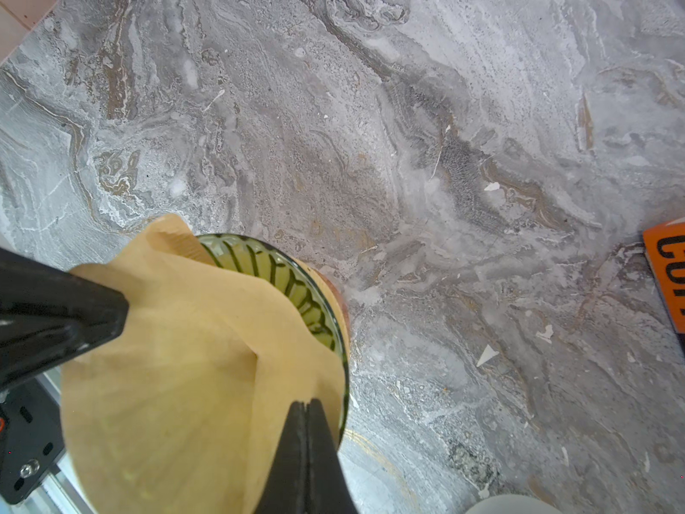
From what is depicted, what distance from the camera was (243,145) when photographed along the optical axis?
26.5cm

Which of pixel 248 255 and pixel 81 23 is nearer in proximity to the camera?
pixel 248 255

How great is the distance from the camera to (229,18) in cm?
28.3

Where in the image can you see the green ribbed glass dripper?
(295, 285)

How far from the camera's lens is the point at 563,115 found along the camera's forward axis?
0.913 ft

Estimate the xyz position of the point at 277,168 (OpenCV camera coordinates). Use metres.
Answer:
(-0.063, -0.079, 0.264)

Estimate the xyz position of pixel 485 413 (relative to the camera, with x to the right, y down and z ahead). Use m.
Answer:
(0.109, 0.114, 0.244)

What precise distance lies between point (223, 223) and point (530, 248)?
0.871 feet

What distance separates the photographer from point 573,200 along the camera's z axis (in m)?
0.27

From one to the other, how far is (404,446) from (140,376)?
208mm

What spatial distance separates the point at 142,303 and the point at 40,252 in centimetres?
27.0

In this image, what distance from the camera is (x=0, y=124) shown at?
0.853 feet

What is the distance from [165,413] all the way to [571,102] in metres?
0.37

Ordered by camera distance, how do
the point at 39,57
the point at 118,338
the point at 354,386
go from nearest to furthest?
the point at 118,338
the point at 354,386
the point at 39,57

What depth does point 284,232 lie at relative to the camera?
0.26 metres

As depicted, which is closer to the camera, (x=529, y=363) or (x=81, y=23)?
(x=529, y=363)

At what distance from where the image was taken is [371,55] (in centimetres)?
28.1

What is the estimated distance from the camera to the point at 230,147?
265mm

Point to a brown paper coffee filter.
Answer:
(180,378)
